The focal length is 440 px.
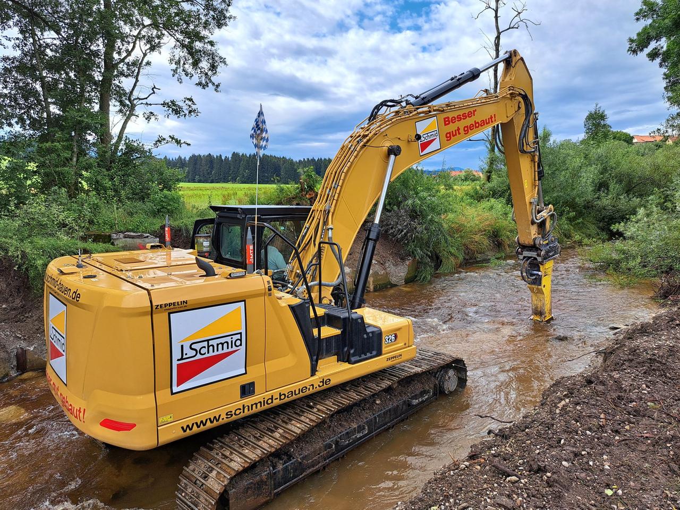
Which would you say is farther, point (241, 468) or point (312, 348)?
point (312, 348)

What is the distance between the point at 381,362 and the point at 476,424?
132 cm

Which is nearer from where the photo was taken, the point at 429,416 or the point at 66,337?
the point at 66,337

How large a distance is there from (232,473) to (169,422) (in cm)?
55

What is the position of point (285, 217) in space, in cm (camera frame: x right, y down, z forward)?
(-56, -39, 453)

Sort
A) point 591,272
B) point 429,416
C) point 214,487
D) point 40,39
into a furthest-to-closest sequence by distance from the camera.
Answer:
1. point 591,272
2. point 40,39
3. point 429,416
4. point 214,487

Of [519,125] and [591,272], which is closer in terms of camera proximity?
[519,125]

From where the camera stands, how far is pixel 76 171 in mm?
10055

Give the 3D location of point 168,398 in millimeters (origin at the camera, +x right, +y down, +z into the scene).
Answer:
(-1147, 962, 2932)

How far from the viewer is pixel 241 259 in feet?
14.1

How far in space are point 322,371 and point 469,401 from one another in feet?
7.32

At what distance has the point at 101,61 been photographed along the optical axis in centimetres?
1062

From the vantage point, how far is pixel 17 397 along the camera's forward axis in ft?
17.3

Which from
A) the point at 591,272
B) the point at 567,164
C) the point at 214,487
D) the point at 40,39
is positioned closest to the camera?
the point at 214,487

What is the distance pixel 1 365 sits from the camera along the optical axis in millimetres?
5781

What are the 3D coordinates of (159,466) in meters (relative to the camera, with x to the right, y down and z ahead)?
(-1.61, 1.88, 3.89)

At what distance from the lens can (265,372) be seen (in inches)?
135

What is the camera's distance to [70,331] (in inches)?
123

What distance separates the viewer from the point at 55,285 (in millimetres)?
3426

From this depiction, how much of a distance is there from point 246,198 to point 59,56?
5.55 m

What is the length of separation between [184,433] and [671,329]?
617 cm

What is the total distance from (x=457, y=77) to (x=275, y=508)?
5.38 meters

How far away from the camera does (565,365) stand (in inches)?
245
